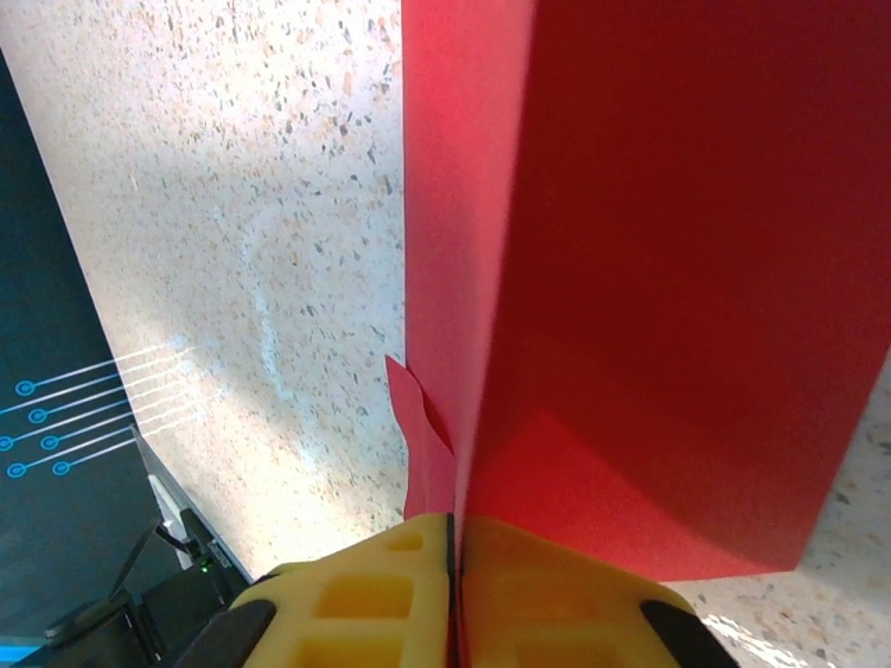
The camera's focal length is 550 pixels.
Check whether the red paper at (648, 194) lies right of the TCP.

Yes

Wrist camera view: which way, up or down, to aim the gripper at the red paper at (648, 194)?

Up

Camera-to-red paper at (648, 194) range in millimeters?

73 mm

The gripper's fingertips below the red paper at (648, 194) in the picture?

Yes

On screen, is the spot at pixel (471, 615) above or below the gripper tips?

Below

